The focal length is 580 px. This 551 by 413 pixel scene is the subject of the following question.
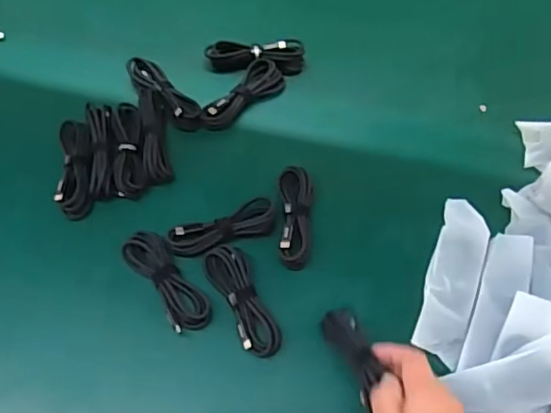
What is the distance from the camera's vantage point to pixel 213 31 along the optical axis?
74.2 cm

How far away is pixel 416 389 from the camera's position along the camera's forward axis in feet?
1.385

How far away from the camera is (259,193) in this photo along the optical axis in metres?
0.598

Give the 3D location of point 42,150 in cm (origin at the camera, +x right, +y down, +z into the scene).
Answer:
(-25.3, -6.0, 62.5)

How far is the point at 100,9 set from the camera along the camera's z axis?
2.495 feet

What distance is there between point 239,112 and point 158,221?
0.512 ft

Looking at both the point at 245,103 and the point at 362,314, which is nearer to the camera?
the point at 362,314

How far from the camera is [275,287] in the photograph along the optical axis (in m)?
0.550

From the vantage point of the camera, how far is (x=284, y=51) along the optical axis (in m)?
0.673

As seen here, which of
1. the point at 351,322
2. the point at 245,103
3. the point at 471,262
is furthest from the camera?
the point at 245,103

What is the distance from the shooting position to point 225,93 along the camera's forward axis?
0.666 metres

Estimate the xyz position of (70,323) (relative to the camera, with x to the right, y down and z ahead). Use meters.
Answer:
(-0.195, 0.111, 0.547)

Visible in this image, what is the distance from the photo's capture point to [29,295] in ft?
1.830

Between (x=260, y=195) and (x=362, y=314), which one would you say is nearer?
(x=362, y=314)

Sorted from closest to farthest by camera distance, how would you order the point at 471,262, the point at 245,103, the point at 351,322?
the point at 351,322, the point at 471,262, the point at 245,103

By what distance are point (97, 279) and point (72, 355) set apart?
0.250 ft

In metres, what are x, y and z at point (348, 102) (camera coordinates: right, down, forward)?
(0.083, -0.118, 0.654)

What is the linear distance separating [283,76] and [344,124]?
10.0cm

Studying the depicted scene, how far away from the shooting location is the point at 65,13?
0.750 m

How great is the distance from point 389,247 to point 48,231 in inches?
13.48

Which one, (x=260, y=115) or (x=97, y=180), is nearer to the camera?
(x=97, y=180)

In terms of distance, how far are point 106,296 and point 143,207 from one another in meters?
0.100

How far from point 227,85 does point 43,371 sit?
1.199ft
